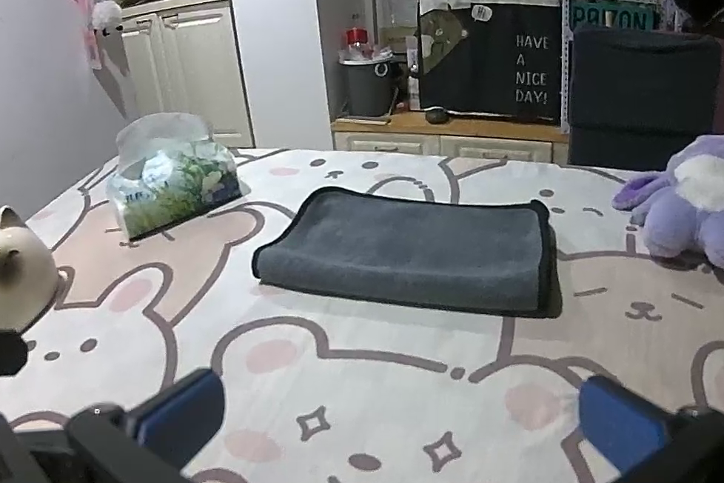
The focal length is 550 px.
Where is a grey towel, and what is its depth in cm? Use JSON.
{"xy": [348, 244], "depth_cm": 59.8}
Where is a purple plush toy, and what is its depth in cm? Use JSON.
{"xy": [714, 204], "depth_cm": 51.8}
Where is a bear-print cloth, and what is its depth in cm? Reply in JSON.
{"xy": [360, 411], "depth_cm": 41.6}
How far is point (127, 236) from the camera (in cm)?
65.9
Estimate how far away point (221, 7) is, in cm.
228.8
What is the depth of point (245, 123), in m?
2.609
